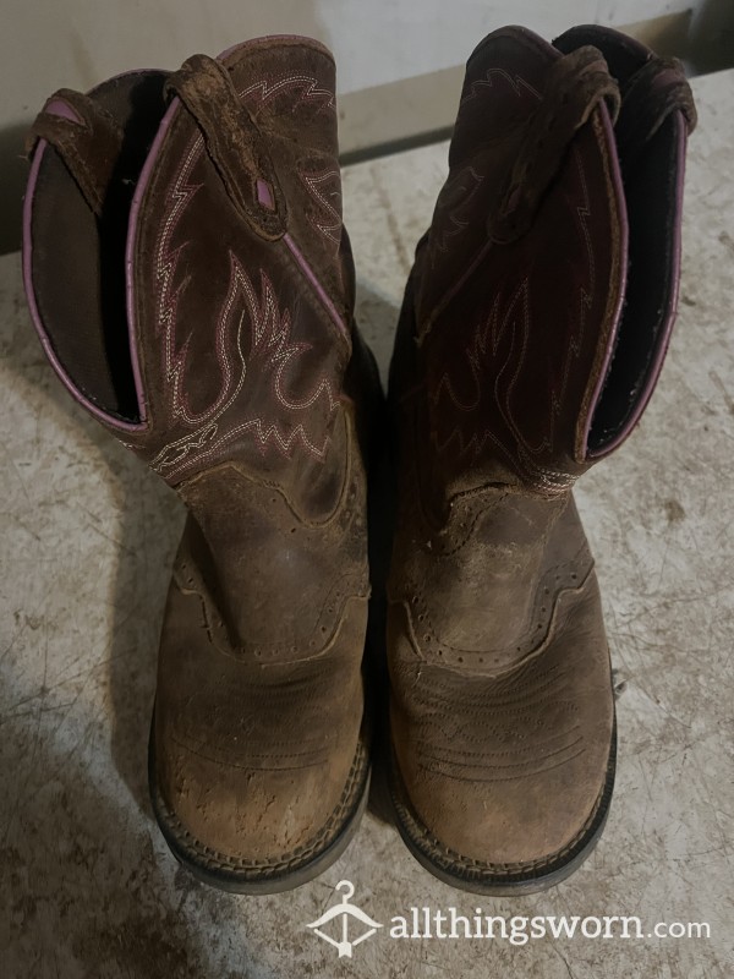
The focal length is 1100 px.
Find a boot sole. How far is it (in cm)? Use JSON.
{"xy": [498, 871], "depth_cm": 50.5}
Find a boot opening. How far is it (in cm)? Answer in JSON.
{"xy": [641, 252], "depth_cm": 40.0}
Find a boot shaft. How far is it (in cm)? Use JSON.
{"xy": [546, 263], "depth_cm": 42.4}
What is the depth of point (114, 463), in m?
0.660
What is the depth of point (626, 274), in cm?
39.5
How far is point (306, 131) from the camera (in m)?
0.473
